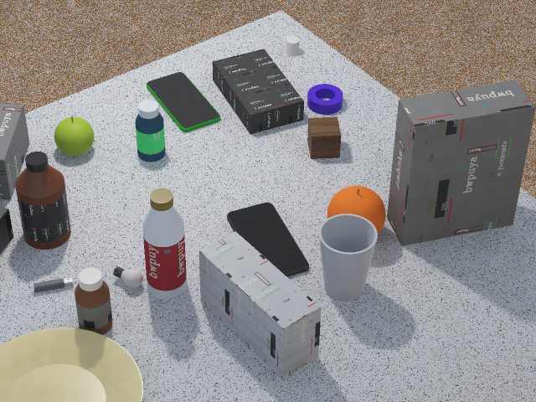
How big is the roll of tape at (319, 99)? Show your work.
Actual size ≈ 5.5 cm
Edge pixels: (307, 99), (342, 99)
Size in pixels = 342 − 307 = 35 px
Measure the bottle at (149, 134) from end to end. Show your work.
Actual size ≈ 9.7 cm
Edge pixels: (148, 99), (151, 160)
Size in pixels = √((151 − 148)² + (160 − 99)²) = 61 px
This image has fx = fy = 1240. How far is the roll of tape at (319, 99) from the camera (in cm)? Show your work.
Distance = focal length × actual size / size in pixels = 1240 × 5.5 / 35 = 194.9 cm
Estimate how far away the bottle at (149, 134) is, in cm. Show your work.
Distance = focal length × actual size / size in pixels = 1240 × 9.7 / 61 = 197.2 cm
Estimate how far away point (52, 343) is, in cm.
159.8
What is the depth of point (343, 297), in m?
1.67
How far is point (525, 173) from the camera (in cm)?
289.6
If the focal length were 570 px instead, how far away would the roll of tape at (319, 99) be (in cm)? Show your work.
Distance = focal length × actual size / size in pixels = 570 × 5.5 / 35 = 89.6 cm
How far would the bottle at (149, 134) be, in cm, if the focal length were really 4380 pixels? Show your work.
Distance = focal length × actual size / size in pixels = 4380 × 9.7 / 61 = 696.5 cm
